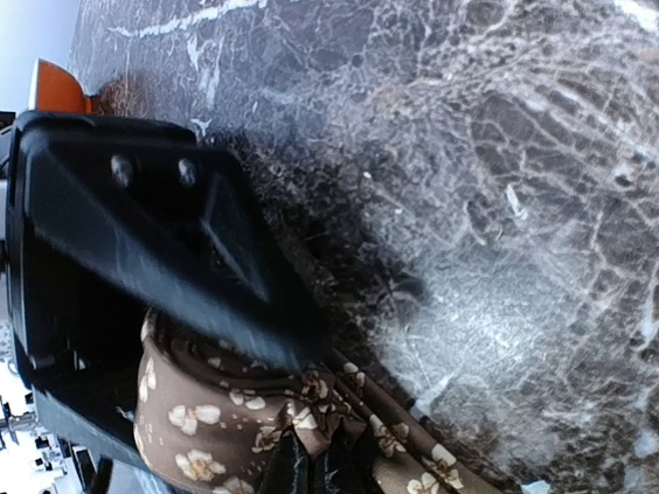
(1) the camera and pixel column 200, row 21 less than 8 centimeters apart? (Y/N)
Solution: N.
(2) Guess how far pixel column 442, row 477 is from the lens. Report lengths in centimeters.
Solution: It's roughly 7.3 centimeters from the lens.
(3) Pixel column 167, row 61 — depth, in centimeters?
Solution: I'd say 16.8 centimeters.
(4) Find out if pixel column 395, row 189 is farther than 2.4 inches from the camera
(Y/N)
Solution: Y.
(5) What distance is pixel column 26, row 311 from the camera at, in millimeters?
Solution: Its depth is about 90 millimeters.
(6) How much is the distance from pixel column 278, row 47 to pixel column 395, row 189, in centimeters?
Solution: I'd say 6.0 centimeters.
